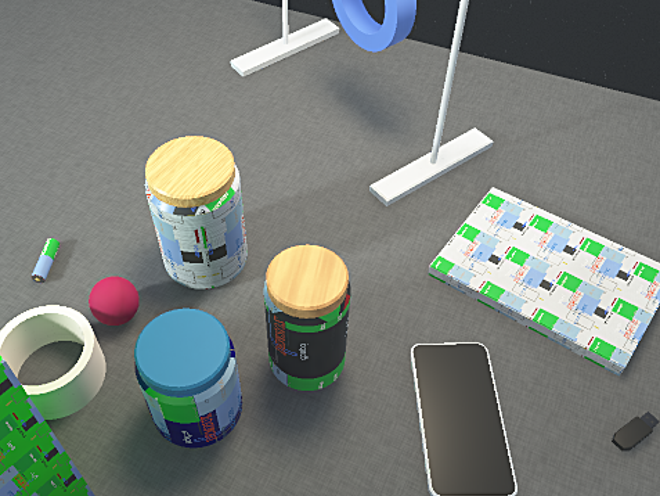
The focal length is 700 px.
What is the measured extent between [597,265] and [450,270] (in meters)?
0.144

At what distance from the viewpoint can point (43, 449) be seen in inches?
18.44

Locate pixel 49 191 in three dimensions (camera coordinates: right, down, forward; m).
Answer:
(-0.326, -0.065, 0.787)

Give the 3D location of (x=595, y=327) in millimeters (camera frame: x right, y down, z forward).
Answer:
(245, 74, 672)

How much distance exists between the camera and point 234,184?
0.634 meters

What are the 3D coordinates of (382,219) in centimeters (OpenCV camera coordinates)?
(5.6, -3.1, 77.1)

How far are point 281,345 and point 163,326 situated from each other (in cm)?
10.0

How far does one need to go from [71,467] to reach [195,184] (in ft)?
0.839

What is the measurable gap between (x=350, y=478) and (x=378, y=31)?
447 mm

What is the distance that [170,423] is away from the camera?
555 millimetres

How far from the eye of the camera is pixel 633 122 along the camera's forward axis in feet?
2.887

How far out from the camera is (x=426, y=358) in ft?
2.138

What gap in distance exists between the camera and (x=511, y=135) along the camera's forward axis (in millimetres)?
862

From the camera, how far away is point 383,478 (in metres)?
0.585

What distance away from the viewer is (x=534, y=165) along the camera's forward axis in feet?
2.722

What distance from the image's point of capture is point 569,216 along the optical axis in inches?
30.71
